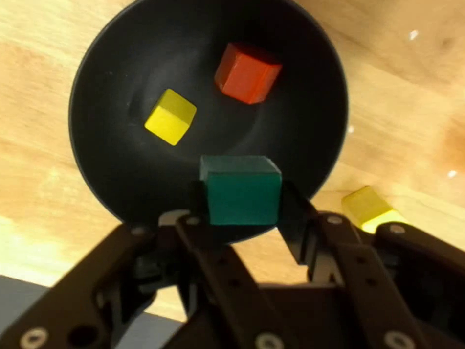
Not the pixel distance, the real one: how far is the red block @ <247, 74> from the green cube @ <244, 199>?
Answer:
10.4 cm
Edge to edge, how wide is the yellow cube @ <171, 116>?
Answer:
2.9 cm
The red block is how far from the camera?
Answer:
22.8 cm
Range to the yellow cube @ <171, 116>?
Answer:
25.6 cm
